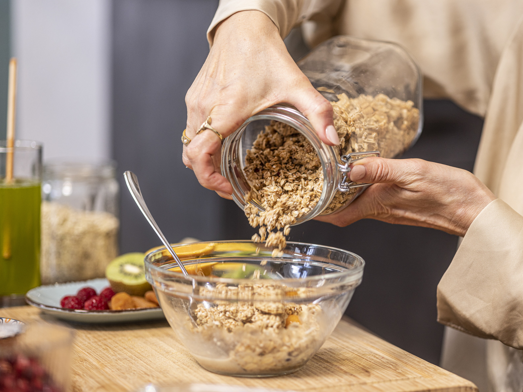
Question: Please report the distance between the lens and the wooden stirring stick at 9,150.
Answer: 0.930 m.

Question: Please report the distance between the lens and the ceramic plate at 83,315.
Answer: 0.819 m.

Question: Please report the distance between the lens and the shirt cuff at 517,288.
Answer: 0.778 m.

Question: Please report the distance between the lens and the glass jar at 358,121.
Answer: 0.798 m.

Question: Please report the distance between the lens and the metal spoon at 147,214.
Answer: 0.814 m.

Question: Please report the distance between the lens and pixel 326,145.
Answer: 0.738 m.

